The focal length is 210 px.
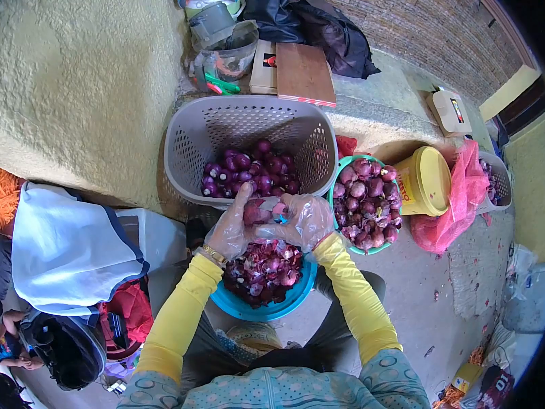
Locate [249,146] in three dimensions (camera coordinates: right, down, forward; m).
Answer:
(-0.089, -0.232, 0.811)

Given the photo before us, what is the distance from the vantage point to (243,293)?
2.417ft

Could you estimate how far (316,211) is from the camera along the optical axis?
14.66 inches

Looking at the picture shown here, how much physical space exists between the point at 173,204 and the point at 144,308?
398mm

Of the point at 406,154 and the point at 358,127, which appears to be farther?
the point at 406,154

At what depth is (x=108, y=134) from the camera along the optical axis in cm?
28.8

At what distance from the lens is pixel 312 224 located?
36.8 cm

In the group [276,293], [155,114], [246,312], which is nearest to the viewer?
[155,114]

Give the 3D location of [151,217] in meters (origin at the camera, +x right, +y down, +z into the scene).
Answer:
(-0.323, 0.035, 0.496)

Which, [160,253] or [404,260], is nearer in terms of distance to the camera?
[160,253]

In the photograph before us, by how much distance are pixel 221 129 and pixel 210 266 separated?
52.1 cm

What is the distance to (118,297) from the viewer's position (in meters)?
0.386

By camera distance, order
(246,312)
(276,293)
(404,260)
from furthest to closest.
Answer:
(404,260)
(276,293)
(246,312)

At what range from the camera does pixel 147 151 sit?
456 mm

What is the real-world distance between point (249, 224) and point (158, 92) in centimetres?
44.9

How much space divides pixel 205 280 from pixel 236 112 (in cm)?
50.2

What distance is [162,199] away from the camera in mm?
593

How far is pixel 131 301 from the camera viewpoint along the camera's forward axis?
1.268 feet

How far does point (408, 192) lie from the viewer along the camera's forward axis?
0.743 meters

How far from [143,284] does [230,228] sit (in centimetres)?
27.3

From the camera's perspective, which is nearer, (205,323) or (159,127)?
(205,323)

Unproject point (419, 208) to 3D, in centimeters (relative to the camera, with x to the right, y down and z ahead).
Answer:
(62.1, 1.5, 72.8)

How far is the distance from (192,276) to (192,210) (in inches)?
24.05
